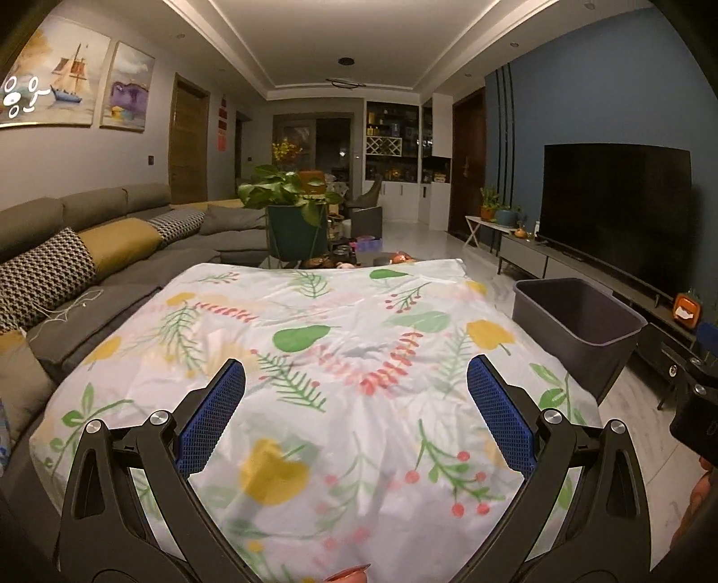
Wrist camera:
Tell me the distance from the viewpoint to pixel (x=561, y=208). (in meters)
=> About 1.620 m.
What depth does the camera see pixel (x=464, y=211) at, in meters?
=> Maybe 3.705 m.
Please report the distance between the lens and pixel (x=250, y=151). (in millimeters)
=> Looks like 4426 mm.
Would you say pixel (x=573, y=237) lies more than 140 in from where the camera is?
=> no
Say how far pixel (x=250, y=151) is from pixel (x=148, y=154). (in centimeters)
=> About 305.9 cm apart.
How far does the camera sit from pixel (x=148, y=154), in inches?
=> About 66.7 in from the camera.
